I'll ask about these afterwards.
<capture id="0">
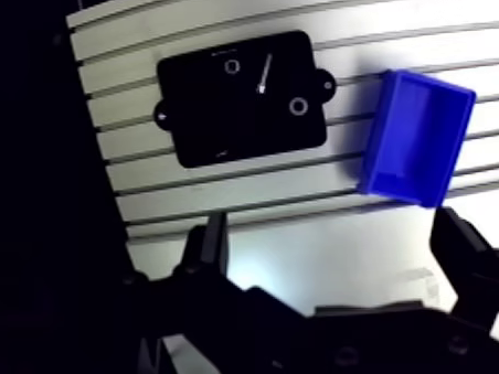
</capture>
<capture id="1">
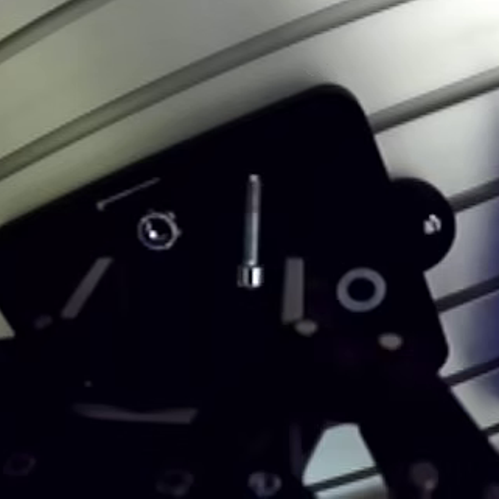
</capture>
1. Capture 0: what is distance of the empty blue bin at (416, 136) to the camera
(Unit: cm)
53.8cm.
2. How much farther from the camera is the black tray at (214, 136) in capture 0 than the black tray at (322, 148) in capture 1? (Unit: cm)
30.6cm.
